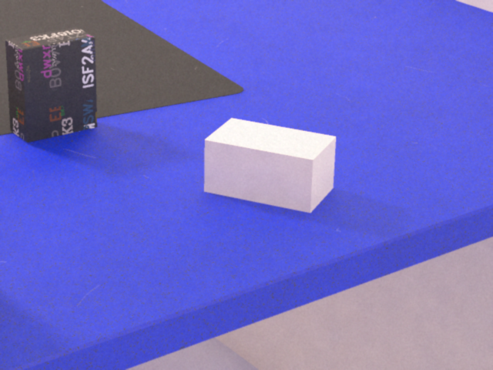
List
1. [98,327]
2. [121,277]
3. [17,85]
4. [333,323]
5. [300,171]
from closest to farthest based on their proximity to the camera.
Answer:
[98,327] < [121,277] < [300,171] < [17,85] < [333,323]

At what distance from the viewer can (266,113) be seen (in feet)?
3.759

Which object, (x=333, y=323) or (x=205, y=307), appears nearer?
(x=205, y=307)

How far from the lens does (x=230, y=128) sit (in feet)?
3.258

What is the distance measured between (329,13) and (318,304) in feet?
1.855

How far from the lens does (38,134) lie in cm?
107.0

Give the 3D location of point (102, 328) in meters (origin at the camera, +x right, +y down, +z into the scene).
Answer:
(-0.090, 0.090, 0.796)

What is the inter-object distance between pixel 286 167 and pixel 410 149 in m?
0.167

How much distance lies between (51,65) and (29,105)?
1.51 inches

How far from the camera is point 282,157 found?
949 mm

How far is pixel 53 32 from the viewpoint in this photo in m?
1.076

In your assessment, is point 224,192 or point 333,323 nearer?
point 224,192

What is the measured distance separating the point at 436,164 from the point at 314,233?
17.0 cm

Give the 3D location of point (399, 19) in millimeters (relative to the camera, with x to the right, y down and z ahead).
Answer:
(171, -185, 1424)

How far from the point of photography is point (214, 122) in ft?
3.681

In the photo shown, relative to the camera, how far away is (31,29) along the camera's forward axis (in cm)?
135.6

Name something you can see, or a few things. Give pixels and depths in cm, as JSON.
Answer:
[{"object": "block", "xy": [269, 164], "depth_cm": 95.6}]

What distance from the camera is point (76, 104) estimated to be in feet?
3.549
